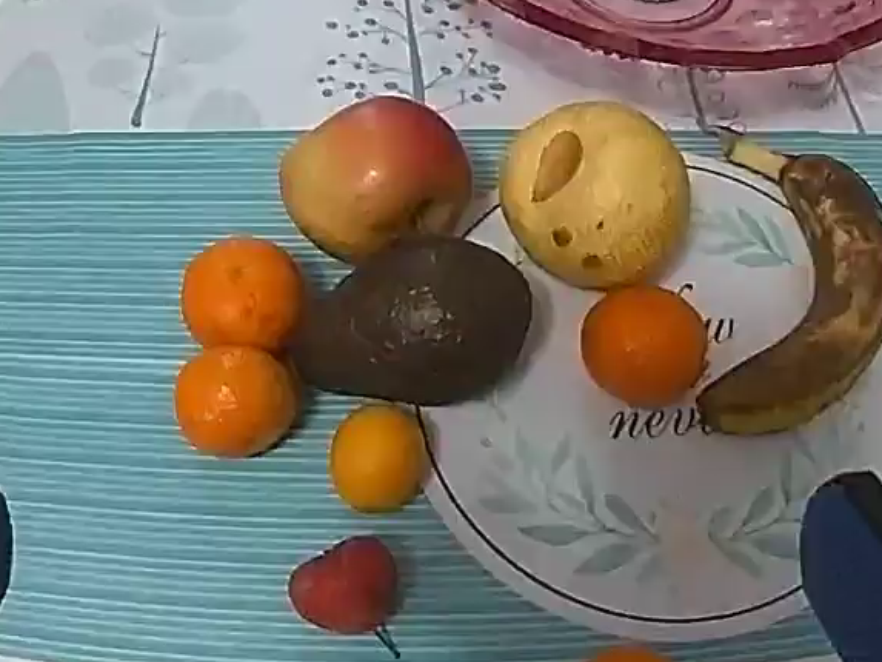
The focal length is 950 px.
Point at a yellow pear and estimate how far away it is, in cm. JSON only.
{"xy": [594, 191], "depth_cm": 31.9}
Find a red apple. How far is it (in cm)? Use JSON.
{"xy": [373, 174], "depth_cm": 33.2}
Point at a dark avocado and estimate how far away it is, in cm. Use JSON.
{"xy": [410, 322], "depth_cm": 31.0}
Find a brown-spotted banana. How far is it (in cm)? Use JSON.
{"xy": [828, 307], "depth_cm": 32.8}
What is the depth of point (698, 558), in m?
0.300
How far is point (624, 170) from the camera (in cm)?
31.9
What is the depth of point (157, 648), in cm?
28.6
